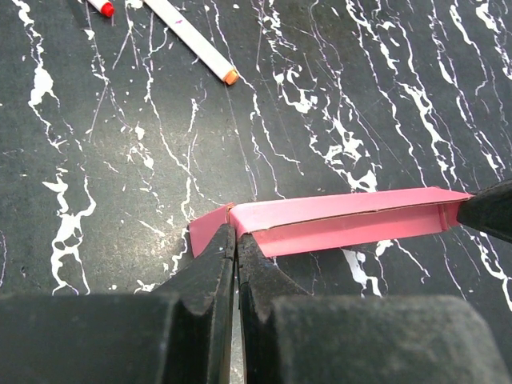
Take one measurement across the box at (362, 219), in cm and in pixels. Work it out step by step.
True span ≈ 14.9 cm
Edge pixels: (190, 237), (458, 210)
Span in pixels = √((458 − 190)² + (237 − 210)²) = 269 px
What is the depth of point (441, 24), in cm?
37.6
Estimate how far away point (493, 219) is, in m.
0.165
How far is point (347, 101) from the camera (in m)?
0.300
